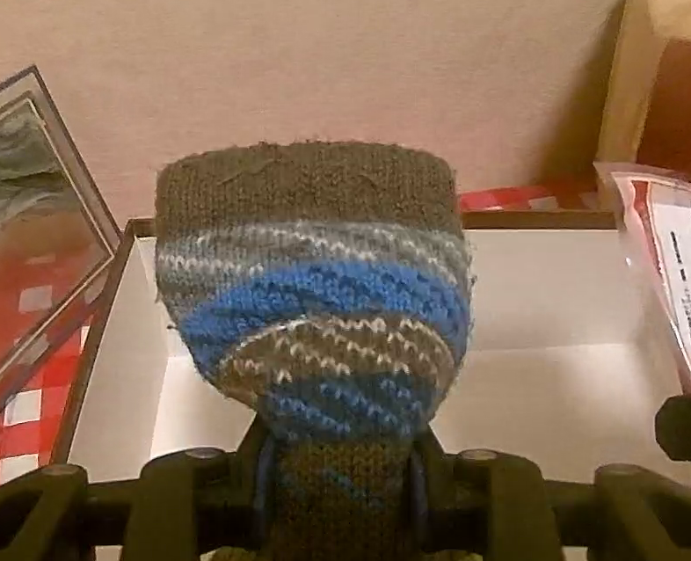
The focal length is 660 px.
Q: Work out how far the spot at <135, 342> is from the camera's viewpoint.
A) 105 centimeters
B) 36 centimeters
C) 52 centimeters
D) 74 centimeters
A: B
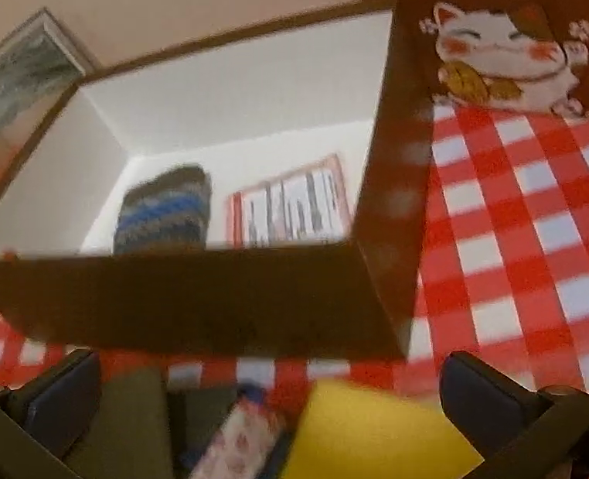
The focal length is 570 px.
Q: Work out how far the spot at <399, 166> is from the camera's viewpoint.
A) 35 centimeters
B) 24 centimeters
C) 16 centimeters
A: A
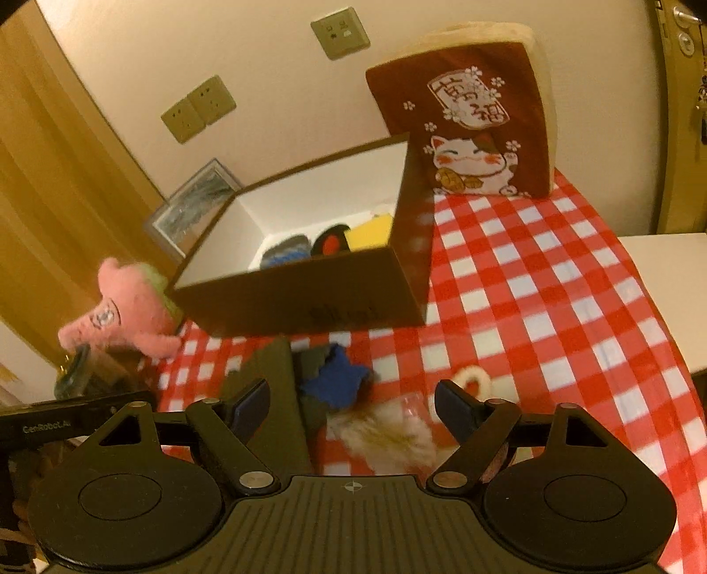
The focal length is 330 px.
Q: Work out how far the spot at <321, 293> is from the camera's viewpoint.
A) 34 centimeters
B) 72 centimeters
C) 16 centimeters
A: A
